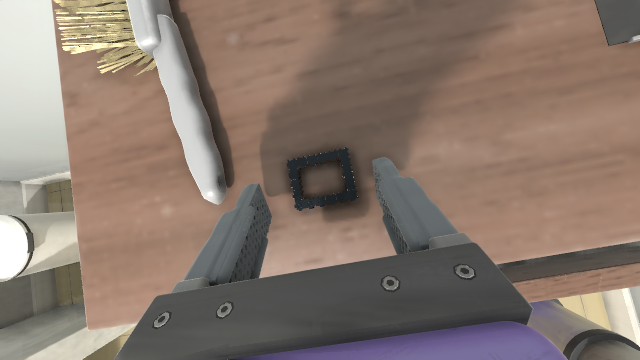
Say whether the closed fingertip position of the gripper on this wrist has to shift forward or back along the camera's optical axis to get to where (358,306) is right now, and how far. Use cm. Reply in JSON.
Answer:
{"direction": "back", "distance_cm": 10.0}

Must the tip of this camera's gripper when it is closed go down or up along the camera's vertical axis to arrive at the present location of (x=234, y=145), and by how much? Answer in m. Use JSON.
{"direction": "up", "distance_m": 0.034}

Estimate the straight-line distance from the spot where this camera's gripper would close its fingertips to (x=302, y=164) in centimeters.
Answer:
3.0

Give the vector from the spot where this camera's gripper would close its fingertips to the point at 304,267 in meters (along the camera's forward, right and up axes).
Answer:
(0.024, -0.011, -0.061)

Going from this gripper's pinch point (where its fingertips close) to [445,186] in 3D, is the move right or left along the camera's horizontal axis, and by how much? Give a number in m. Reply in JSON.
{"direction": "right", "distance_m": 0.094}

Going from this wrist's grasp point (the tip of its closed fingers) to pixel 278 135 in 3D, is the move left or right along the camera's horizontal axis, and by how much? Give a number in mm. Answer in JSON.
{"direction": "left", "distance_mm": 33}

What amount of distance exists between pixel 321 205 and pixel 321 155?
37mm

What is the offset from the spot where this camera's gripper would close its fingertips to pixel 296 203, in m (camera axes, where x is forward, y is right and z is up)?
(0.020, -0.017, -0.011)

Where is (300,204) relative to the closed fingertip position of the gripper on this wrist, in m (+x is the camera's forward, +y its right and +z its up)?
(0.019, -0.014, -0.012)

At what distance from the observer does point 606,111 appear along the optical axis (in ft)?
0.54

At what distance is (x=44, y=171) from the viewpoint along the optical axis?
1103mm

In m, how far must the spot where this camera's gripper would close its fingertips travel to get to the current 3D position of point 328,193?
0.03

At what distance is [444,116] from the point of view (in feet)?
0.57

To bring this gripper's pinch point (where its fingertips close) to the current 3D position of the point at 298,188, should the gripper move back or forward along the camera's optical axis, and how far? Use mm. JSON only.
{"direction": "forward", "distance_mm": 20}

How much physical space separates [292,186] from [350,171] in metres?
0.04

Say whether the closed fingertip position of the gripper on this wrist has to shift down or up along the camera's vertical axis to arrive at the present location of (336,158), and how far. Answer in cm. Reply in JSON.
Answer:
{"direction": "up", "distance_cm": 2.2}

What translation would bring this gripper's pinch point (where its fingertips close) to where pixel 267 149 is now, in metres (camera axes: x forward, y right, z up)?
(0.033, -0.042, 0.031)

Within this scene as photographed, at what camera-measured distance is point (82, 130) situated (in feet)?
0.66

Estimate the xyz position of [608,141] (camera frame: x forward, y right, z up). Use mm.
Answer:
(164, 204, 27)

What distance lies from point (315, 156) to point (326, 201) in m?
0.04
